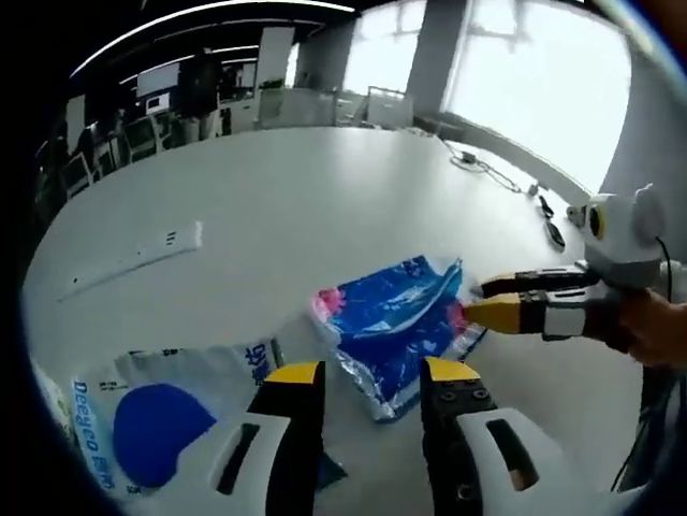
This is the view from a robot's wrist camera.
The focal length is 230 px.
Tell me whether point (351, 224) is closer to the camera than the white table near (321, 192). yes
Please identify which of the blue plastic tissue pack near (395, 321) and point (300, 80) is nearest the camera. The blue plastic tissue pack near (395, 321) and point (300, 80) differ in depth, and the closer of them is the blue plastic tissue pack near (395, 321).
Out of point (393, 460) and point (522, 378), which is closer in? Checking point (393, 460) against point (522, 378), the one with less depth is point (393, 460).
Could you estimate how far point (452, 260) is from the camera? Point (452, 260) has a depth from the camera of 25.5 cm.
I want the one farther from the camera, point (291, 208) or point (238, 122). As for point (291, 208) and point (238, 122), the farther away is point (238, 122).
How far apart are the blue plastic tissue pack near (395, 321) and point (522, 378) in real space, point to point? Between the blue plastic tissue pack near (395, 321) and point (522, 378), the distance is 13.4 cm.
